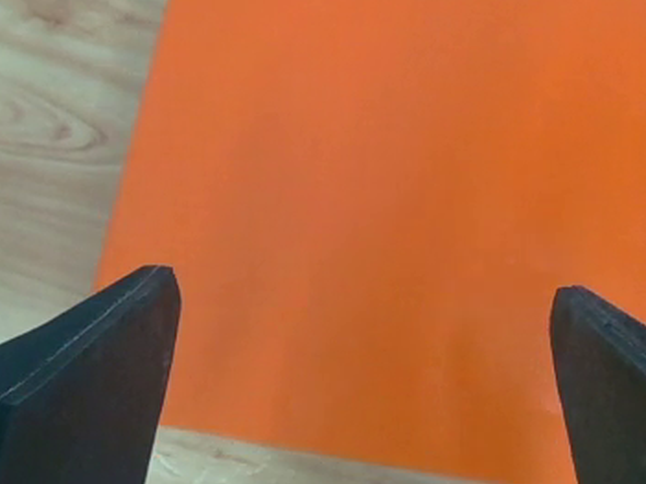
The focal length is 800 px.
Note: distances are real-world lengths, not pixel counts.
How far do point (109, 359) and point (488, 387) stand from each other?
0.636 ft

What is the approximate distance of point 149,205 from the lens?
1.029 ft

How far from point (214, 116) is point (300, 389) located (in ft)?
0.372

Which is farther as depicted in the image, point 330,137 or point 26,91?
point 26,91

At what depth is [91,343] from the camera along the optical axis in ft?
0.358

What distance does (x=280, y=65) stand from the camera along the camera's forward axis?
1.053 feet

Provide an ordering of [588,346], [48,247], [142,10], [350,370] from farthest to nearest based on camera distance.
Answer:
[142,10], [48,247], [350,370], [588,346]

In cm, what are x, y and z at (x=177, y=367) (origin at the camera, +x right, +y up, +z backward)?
(-5.2, -4.5, -29.3)

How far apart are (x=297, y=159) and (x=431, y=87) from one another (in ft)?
0.196

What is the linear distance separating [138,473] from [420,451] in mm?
166

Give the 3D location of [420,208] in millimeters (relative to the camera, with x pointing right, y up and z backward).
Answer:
(37, 13, -300)

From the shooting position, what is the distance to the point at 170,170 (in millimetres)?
317

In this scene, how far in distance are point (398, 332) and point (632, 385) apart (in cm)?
18.8

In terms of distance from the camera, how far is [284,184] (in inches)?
12.13

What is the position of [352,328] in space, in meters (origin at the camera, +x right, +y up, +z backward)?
(0.011, -0.031, -0.292)

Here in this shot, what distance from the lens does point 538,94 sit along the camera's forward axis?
0.987 ft

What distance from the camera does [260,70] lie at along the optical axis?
0.322 m

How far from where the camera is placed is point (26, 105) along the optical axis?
0.388 meters

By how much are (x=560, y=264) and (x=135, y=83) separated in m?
0.228

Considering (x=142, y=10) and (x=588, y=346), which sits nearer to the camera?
(x=588, y=346)

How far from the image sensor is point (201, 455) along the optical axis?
14.60 inches

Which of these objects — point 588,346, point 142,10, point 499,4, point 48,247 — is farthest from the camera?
point 142,10

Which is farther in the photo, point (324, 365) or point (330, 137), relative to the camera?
point (330, 137)
